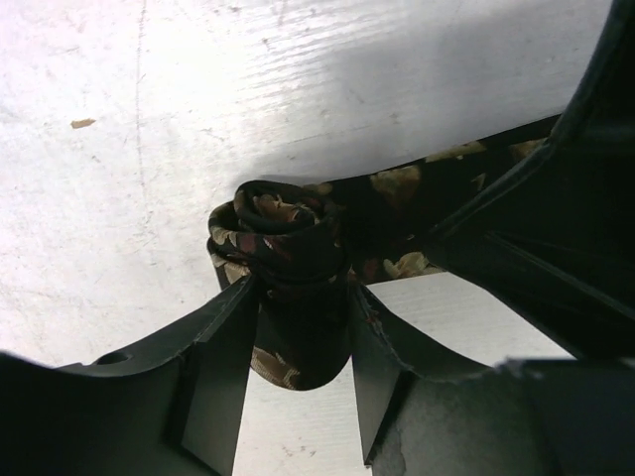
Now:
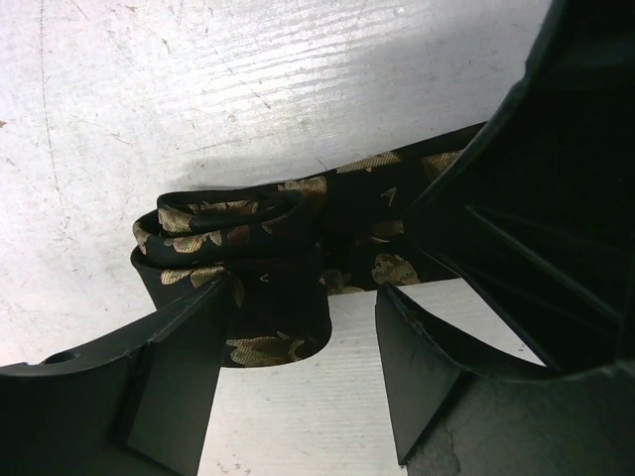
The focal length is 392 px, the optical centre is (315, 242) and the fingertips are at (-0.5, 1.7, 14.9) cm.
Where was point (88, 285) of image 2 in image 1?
[166, 278]
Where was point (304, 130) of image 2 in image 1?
[395, 123]
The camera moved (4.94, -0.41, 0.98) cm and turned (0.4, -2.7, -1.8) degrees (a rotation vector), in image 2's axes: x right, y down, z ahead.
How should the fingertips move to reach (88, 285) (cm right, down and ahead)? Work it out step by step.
In image 1: (166, 278)
Lens distortion: small
Without the rotation = (166, 278) rotated by (-0.4, 2.7, 1.8) degrees = (186, 276)
Disparity in x = 186 - 88 = 98 px
Pixels from centre = 186 - 315 = -129 px
Depth = (focal length * move right - pixels from centre * move ahead) / disparity = (392 * 4.94 - (-129) * 0.98) / 98 = (1936.48 - (-126.42)) / 98 = 2062.9 / 98 = 21.1 cm
Right of the camera: about -12.4 cm
Down from the camera: about 2.3 cm
Offset = (right, down, depth) - fingertips = (-12.4, 2.3, 21.1) - (-0.5, 1.7, 14.9) = (-11.9, 0.6, 6.2) cm
Between the fingers? no
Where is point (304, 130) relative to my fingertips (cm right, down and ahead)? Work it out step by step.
In image 1: (395, 123)
Lens distortion: small
Without the rotation = (395, 123) rotated by (-0.4, 2.7, 1.8) degrees = (418, 128)
Disparity in x = 418 - 304 = 114 px
Pixels from centre = 418 - 315 = 103 px
Depth = (focal length * move right - pixels from centre * move ahead) / disparity = (392 * 4.94 - 103 * 0.98) / 114 = (1936.48 - 100.94) / 114 = 1835.54 / 114 = 16.1 cm
Right of the camera = (x - centre x) * depth / focal length = (304 - 315) * 16.1 / 392 = -0.5 cm
Down from the camera = (y - centre y) * depth / focal length = (130 - 242) * 16.1 / 392 = -4.6 cm
Offset = (right, down, depth) - fingertips = (-0.5, -4.6, 16.1) - (-0.5, 1.7, 14.9) = (0.0, -6.3, 1.2) cm
Between the fingers? no
